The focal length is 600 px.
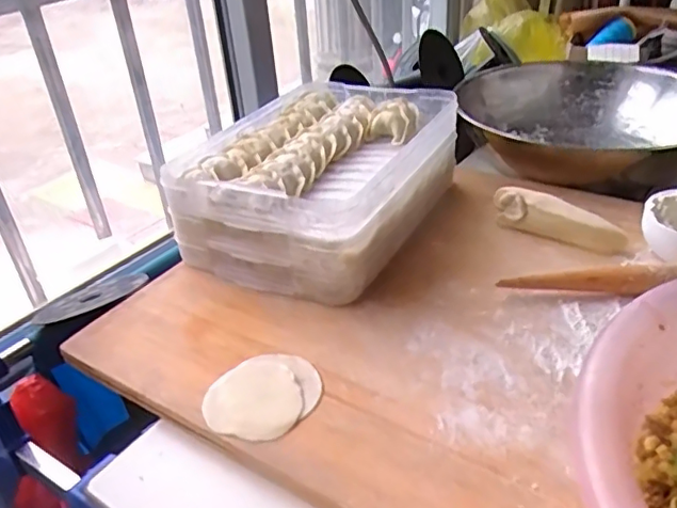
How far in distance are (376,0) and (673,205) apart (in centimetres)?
84.3

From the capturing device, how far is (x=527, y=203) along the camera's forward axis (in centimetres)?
56.6

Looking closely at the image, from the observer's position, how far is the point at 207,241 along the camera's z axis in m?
0.536

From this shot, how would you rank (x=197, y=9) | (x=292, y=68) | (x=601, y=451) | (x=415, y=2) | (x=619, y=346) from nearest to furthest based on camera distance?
1. (x=601, y=451)
2. (x=619, y=346)
3. (x=197, y=9)
4. (x=292, y=68)
5. (x=415, y=2)

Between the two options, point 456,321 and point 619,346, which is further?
point 456,321

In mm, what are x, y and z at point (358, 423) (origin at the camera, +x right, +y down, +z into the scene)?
(14, 114, 401)

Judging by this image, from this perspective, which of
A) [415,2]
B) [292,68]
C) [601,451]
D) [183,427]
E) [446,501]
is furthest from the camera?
[415,2]

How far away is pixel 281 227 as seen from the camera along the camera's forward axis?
485 mm

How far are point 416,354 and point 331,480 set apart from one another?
12.5 centimetres

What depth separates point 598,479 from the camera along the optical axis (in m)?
0.234

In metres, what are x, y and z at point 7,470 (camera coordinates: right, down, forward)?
(-0.287, 0.188, 0.517)

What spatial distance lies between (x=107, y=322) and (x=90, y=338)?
0.021 meters

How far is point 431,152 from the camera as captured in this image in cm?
57.6

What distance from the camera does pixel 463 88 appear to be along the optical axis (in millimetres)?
777

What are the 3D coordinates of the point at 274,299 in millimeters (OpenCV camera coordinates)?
(-56, 40, 523)

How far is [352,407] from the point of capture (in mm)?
414

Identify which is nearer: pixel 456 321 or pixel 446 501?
pixel 446 501

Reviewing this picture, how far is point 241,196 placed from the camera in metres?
0.498

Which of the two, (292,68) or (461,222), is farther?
(292,68)

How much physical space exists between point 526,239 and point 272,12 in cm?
60.5

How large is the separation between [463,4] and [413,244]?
753 millimetres

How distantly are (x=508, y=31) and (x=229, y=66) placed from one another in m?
0.502

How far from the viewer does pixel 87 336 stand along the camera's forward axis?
49.2cm
